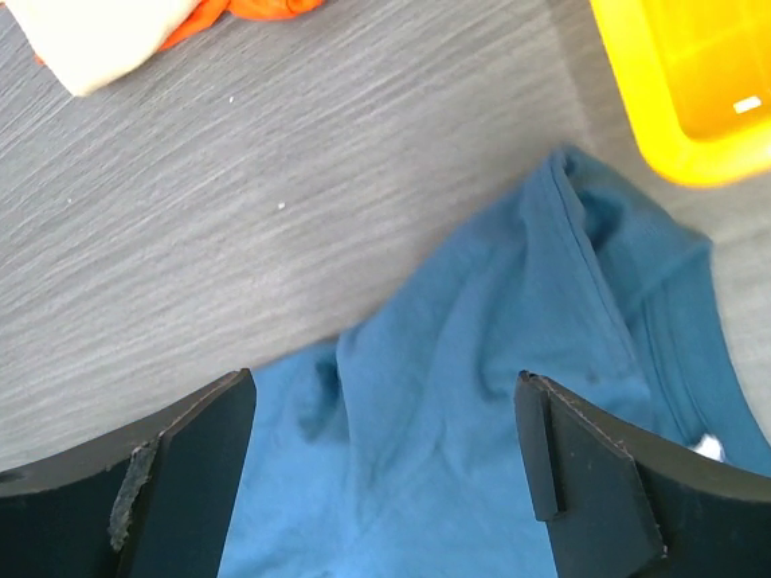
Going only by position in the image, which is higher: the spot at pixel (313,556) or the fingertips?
The fingertips are higher in the image.
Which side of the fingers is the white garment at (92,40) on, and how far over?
Estimate: 16.1 cm to the left.
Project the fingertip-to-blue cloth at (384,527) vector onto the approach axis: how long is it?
Around 1.7 cm forward.
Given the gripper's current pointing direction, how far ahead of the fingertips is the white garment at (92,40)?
The white garment at (92,40) is 21.3 cm ahead.
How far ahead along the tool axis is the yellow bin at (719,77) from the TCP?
Looks like 11.3 cm.
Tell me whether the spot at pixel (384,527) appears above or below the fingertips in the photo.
In the photo, the spot at pixel (384,527) is below the fingertips.
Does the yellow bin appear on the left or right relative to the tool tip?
Should be right.
